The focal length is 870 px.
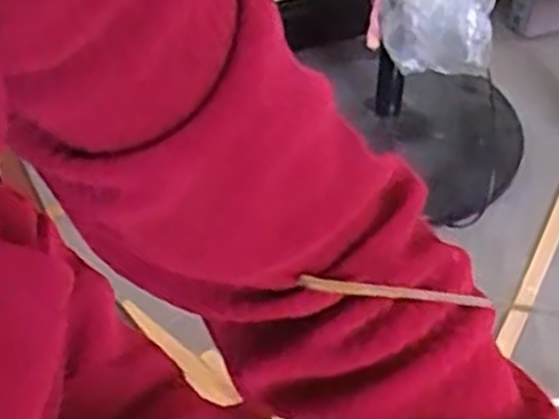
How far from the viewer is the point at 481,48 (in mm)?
1013

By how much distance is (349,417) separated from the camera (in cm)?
30.8

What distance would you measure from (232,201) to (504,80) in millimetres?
1161

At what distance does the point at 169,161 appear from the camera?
246 millimetres

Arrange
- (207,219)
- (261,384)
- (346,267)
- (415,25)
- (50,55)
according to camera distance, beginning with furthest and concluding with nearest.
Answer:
(415,25) → (261,384) → (346,267) → (207,219) → (50,55)

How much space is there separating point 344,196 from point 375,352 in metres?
0.057

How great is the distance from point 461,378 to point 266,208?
3.87 inches

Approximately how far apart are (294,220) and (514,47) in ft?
4.119

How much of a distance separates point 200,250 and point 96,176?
45 mm

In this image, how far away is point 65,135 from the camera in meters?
0.251

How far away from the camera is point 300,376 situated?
0.326 m

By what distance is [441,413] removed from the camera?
30.1 centimetres

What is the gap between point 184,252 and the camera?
28.9 centimetres

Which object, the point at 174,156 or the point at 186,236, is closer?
the point at 174,156

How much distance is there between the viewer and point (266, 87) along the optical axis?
10.43 inches

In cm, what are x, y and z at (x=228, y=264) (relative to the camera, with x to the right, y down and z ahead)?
(-1.7, 1.8, 29.2)

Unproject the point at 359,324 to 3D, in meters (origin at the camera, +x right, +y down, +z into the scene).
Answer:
(0.029, 0.041, 0.310)

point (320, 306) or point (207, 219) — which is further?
point (320, 306)

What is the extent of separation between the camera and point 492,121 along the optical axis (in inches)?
47.30

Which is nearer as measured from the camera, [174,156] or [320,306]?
[174,156]

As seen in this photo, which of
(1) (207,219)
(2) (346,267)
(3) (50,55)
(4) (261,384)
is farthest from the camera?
(4) (261,384)

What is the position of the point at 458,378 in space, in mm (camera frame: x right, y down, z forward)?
(64, 61, 307)

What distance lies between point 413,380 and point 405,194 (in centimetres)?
7.0
